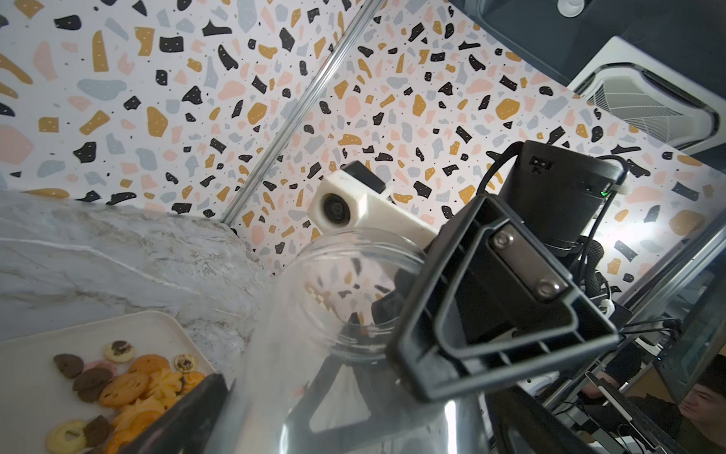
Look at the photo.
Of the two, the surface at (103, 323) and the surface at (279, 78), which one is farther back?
the surface at (279, 78)
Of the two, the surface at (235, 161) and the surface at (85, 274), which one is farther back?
the surface at (235, 161)
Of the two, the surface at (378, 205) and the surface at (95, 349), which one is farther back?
the surface at (95, 349)
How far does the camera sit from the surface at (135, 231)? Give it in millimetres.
512 millimetres
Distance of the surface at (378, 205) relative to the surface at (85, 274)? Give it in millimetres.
474 millimetres
